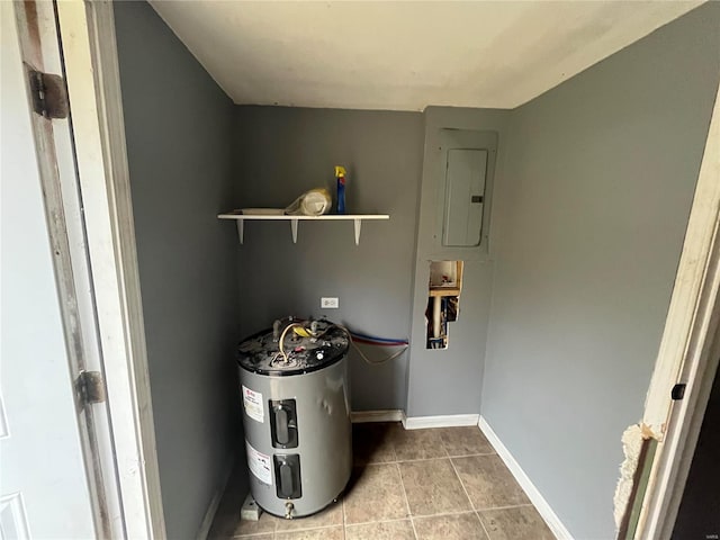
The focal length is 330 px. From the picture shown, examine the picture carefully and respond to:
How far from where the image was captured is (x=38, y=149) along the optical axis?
81 cm

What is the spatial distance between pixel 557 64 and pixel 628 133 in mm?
452

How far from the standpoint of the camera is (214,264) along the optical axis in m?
1.74

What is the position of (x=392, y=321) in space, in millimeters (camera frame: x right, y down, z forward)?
(231, 369, 2379)

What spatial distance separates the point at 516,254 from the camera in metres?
2.04

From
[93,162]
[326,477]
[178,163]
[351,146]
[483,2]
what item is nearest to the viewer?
[93,162]

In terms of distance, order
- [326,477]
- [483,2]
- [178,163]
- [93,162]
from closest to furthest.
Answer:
1. [93,162]
2. [483,2]
3. [178,163]
4. [326,477]

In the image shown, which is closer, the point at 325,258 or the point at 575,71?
the point at 575,71

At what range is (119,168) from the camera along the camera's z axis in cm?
92

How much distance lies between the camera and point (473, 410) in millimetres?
2475

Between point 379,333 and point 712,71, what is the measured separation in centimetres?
197

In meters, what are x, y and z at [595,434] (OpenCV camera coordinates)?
(1.02, 0.71, 1.43)

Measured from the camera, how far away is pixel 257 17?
1121 millimetres

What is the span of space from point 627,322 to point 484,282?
1.05 m

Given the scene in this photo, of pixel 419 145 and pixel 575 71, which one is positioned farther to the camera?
pixel 419 145

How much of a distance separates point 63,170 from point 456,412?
2.55 meters

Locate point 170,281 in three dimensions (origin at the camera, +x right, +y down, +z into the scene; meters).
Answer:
(-0.71, 0.04, 1.23)

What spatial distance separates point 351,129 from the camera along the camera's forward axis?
2.13 metres

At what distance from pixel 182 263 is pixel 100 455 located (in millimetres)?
685

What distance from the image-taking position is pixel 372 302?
7.66 feet

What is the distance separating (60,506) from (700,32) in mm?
2370

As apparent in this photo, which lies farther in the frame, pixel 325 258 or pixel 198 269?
pixel 325 258

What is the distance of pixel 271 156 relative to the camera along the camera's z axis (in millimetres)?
2115
